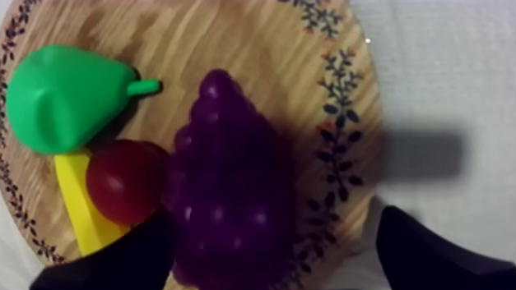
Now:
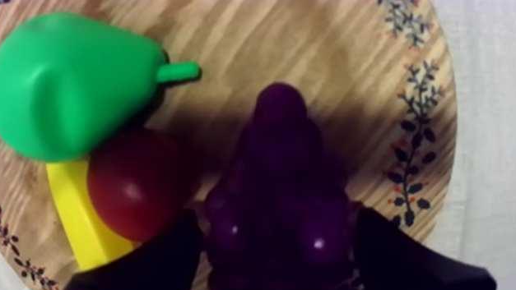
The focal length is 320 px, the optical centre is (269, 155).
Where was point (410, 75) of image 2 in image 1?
[327, 64]
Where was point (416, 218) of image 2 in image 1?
[350, 194]
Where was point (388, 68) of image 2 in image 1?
[307, 60]
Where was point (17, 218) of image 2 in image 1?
[35, 204]
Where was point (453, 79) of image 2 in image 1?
[372, 62]
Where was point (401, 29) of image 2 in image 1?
[316, 25]
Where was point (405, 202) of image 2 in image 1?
[336, 179]
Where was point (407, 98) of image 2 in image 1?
[327, 84]
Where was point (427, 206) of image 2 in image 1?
[359, 183]
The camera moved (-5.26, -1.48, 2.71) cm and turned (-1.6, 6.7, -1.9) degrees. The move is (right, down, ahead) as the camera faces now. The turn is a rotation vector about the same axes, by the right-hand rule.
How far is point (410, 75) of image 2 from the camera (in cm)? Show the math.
Same point in image 1: (327, 64)
Lens distortion: too large to triangulate
Estimated depth ≈ 13.6 cm
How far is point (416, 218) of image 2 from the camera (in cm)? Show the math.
Same point in image 1: (350, 194)
Lens distortion: too large to triangulate
Estimated depth ≈ 15.1 cm
